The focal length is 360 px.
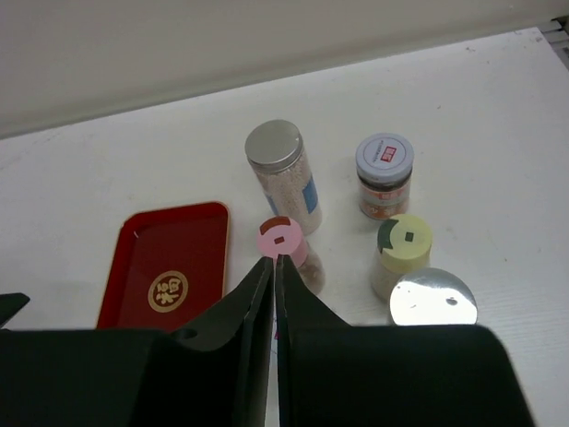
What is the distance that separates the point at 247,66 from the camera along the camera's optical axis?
64.4cm

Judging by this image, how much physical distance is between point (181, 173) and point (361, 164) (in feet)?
1.012

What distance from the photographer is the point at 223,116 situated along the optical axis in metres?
0.624

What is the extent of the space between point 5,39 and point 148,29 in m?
0.233

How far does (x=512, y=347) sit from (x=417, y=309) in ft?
0.596

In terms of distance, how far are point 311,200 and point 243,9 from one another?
34.0 centimetres

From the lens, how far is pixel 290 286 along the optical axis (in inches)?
4.16

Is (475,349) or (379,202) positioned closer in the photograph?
(475,349)

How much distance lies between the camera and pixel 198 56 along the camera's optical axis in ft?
2.048

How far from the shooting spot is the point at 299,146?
354 mm

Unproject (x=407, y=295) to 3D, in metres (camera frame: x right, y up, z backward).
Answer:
(0.086, -0.058, -0.252)

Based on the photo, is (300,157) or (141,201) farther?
(141,201)

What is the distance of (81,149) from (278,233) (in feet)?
1.659

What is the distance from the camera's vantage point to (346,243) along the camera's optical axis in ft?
1.471

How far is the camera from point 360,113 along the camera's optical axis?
557 mm

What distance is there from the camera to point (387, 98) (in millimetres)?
562

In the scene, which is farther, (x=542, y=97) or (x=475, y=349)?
(x=542, y=97)

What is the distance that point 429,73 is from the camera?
0.570m

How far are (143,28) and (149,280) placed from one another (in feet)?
1.307

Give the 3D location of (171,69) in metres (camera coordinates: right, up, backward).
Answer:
(-0.201, 0.255, -0.644)

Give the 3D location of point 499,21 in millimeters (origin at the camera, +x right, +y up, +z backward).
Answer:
(348, 311, -580)

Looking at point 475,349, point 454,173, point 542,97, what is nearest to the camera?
point 475,349

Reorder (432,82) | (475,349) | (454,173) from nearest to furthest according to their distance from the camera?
(475,349)
(454,173)
(432,82)
